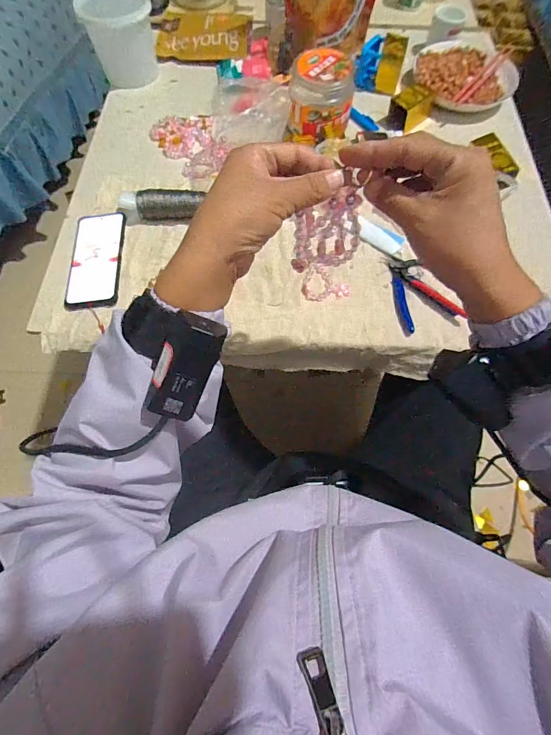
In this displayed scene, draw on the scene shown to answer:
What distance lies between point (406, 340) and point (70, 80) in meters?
1.397

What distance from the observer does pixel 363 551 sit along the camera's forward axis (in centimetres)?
20.2

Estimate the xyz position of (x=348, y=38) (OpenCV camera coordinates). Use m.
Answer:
(0.144, -0.646, 0.722)

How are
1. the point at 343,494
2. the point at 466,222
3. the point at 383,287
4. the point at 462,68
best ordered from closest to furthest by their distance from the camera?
the point at 466,222 → the point at 343,494 → the point at 383,287 → the point at 462,68

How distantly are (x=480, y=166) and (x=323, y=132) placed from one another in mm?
481

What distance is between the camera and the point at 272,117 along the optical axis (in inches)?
20.96

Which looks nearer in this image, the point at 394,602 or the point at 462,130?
the point at 394,602

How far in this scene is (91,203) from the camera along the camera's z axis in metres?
0.587

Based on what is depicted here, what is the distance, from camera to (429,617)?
7.00 inches

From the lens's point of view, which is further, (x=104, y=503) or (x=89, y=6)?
(x=89, y=6)

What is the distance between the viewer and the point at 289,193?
10.19 inches

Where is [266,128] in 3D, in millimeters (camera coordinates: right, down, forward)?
(-14, -349, 538)

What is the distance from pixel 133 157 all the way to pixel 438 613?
0.744 m

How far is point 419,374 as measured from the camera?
0.522 metres

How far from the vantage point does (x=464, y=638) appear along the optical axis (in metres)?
0.172

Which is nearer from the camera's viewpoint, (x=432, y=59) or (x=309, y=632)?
(x=309, y=632)

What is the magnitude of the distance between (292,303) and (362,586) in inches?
15.70

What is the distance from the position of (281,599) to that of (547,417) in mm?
221

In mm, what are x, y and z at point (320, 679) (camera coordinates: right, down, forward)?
(18, 126, 149)

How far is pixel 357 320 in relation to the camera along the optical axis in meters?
0.519

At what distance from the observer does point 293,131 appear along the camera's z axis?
2.141 feet

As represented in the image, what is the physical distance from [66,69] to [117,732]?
5.292 ft

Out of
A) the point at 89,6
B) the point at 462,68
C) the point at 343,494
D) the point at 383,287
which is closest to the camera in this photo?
the point at 343,494
